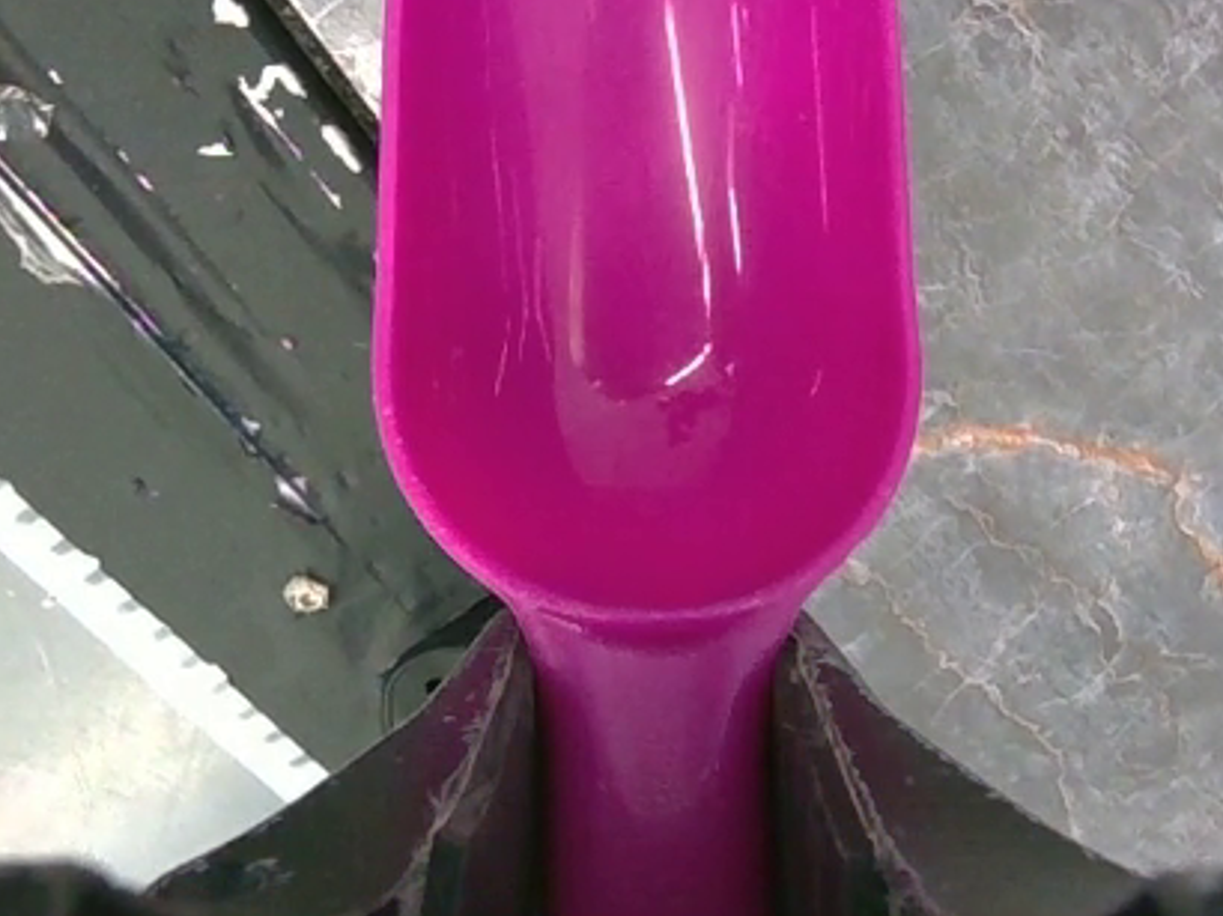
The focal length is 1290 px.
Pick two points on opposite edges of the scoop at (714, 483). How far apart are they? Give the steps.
Actual size ≈ 5.0 cm
Endpoints: (401, 483), (896, 483)
Size in pixels = 896 − 401 = 495 px
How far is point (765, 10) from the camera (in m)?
0.149
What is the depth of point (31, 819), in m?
0.350
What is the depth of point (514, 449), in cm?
13.9
